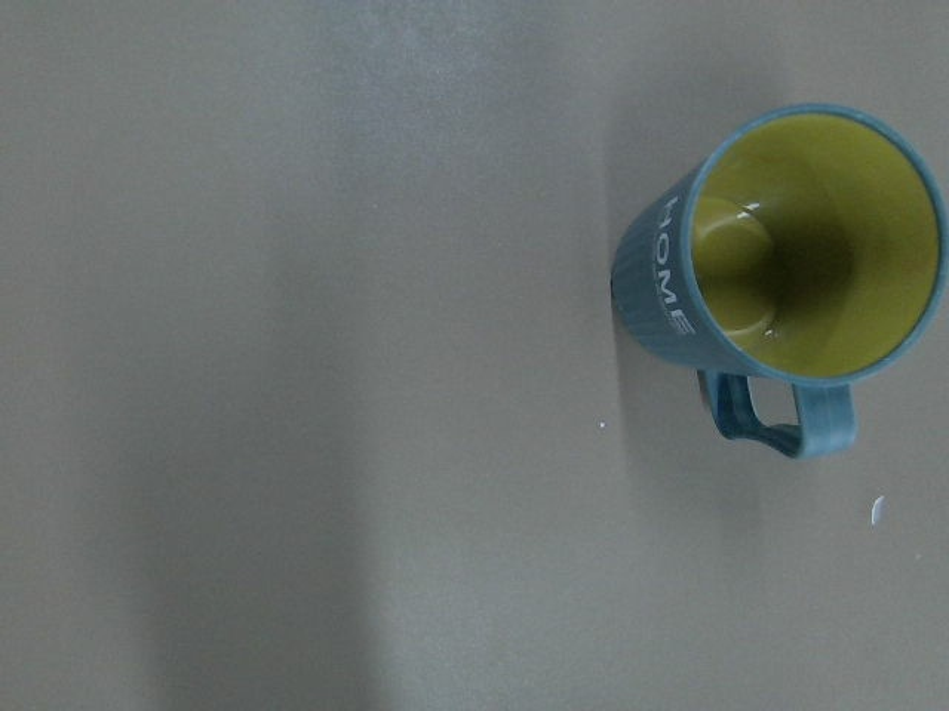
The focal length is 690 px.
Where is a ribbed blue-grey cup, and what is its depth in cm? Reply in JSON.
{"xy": [786, 254], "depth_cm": 29.0}
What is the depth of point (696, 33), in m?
0.299
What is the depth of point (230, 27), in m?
0.289
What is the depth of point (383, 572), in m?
0.293
